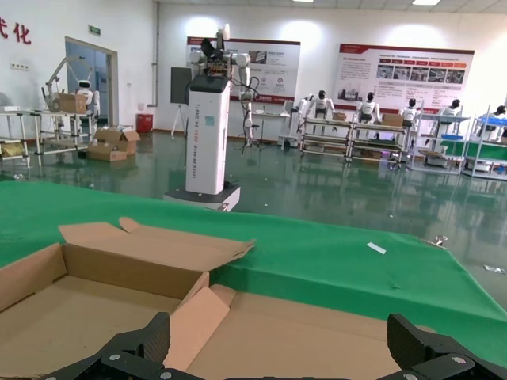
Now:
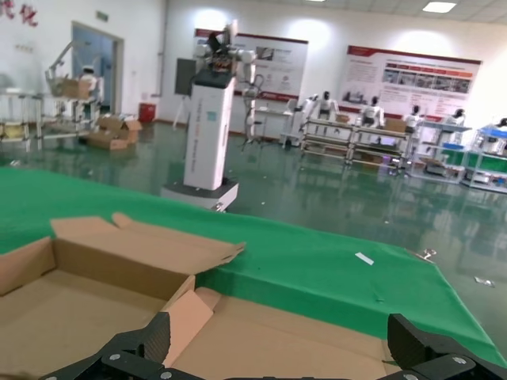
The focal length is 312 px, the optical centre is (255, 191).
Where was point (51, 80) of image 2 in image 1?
[47, 96]
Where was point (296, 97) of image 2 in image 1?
[292, 98]
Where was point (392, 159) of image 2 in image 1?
[392, 154]
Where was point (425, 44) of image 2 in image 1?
[416, 38]
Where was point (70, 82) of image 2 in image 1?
[66, 97]
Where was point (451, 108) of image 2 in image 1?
[447, 99]
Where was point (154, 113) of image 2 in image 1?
[152, 123]
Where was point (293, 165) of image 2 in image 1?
[293, 166]
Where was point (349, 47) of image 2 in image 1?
[341, 45]
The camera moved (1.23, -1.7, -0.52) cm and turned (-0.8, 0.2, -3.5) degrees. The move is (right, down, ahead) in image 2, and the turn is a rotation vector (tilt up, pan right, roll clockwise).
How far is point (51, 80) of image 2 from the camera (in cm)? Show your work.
Same point in image 1: (47, 96)
Lens distortion: small
With the camera's turn undone = (47, 96) rotated by (0.8, -0.2, 3.5) degrees = (51, 78)
Parallax in y = 78 - 80 = -2 px, too small to triangulate
Depth ≈ 468.6 cm
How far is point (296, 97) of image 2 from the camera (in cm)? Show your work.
Same point in image 1: (292, 98)
Lens distortion: small
With the camera's turn undone = (292, 98) rotated by (0.8, -0.2, 3.5) degrees = (297, 96)
Parallax in x = 297 - 296 = 1 px, too small to triangulate
Depth ≈ 644.9 cm
